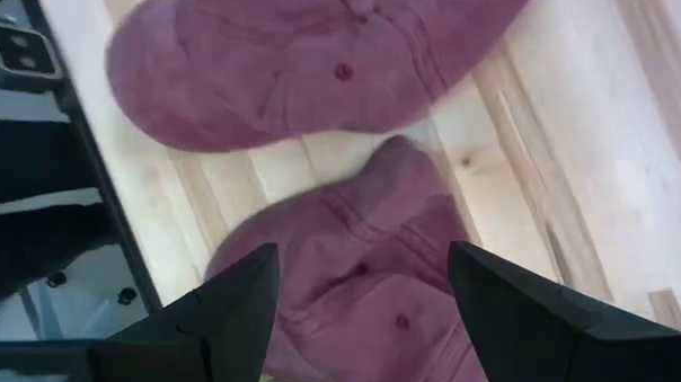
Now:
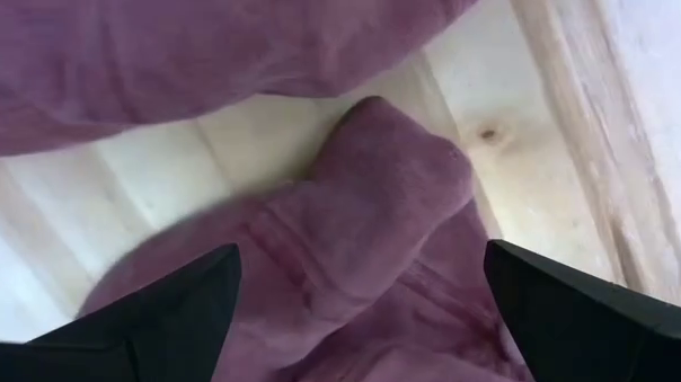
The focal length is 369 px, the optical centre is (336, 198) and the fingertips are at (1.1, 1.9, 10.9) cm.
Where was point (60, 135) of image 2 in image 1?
[235, 143]
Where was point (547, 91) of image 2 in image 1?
[501, 142]
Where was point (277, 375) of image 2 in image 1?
[327, 281]
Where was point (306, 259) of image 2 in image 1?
[350, 210]
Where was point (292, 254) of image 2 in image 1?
[345, 208]
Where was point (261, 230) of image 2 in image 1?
[329, 200]
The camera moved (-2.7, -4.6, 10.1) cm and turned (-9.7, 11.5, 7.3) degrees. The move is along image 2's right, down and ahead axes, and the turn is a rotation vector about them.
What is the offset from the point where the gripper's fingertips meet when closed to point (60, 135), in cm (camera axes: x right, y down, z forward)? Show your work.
Same point in image 1: (235, 143)
Lens distortion: small
Without the rotation = (235, 143) rotated by (9.7, -11.5, -7.3) degrees = (132, 90)
Shift in x = 132 - 60 = 72 px
Pixels from centre = 132 - 336 = -204 px
Depth = (focal length · move right - pixels from centre · move ahead) / shift = (369 · (-2.7) - (-204) · 10.1) / 72 = (-996.3 - (-2060.4)) / 72 = 1064.1 / 72 = 14.8 cm
Right of the camera ≈ -11.3 cm
Down from the camera ≈ -2.5 cm
From the fingertips = (right, down, depth) - fingertips = (-11.3, -2.5, 14.8) - (1.1, 1.9, 10.9) = (-12.4, -4.4, 3.9) cm
Between the fingers? no
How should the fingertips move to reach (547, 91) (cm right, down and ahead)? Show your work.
Same point in image 1: (501, 142)
Lens distortion: small
Without the rotation = (501, 142) rotated by (9.7, -11.5, -7.3) degrees = (412, 66)
Shift in x = 412 - 547 = -135 px
Pixels from centre = 412 - 336 = 76 px
Depth = (focal length · move right - pixels from centre · move ahead) / shift = (369 · (-2.7) - 76 · 10.1) / (-135) = (-996.3 - 767.6) / (-135) = -1763.9 / (-135) = 13.1 cm
Right of the camera = (x - centre x) · depth / focal length = (547 - 336) · 13.1 / 369 = 7.5 cm
Down from the camera = (y - centre y) · depth / focal length = (91 - 198) · 13.1 / 369 = -3.8 cm
From the fingertips = (right, down, depth) - fingertips = (7.5, -3.8, 13.1) - (1.1, 1.9, 10.9) = (6.4, -5.7, 2.2) cm
Between the fingers? no
